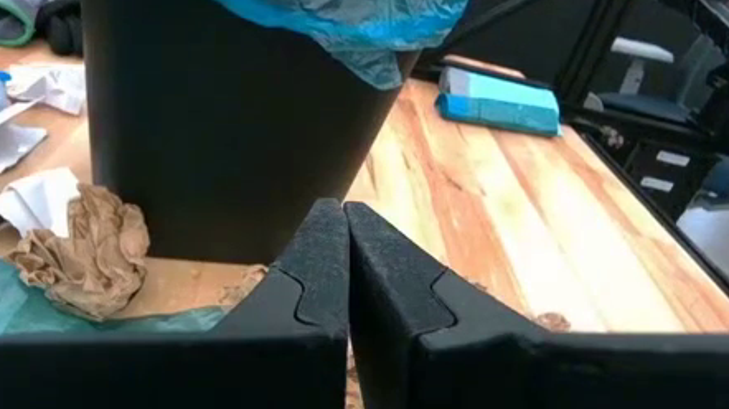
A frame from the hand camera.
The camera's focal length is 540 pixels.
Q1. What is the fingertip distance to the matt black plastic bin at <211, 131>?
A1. 12.6 cm

